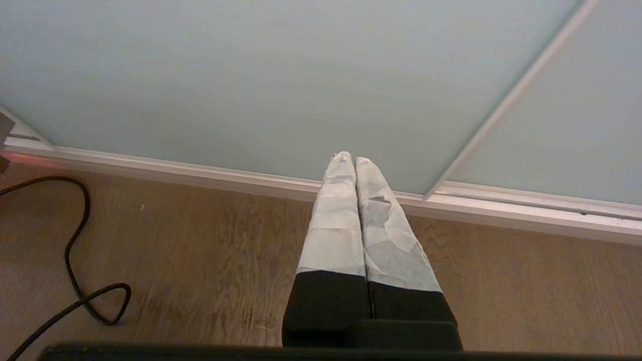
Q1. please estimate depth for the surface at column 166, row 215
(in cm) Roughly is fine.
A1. The estimated depth of the surface at column 166, row 215 from the camera is 73 centimetres.

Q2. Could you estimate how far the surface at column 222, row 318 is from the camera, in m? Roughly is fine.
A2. Relative to the camera, the surface at column 222, row 318 sits at a depth of 0.64 metres.

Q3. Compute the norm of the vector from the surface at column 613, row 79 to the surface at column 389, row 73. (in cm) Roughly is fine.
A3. The distance separating the surface at column 613, row 79 and the surface at column 389, row 73 is roughly 28 centimetres.

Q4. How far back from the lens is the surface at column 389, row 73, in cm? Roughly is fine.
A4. The distance from the camera to the surface at column 389, row 73 is 42 centimetres.

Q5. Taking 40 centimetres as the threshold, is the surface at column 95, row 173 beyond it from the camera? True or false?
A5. true

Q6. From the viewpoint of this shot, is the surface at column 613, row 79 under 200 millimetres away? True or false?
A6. false

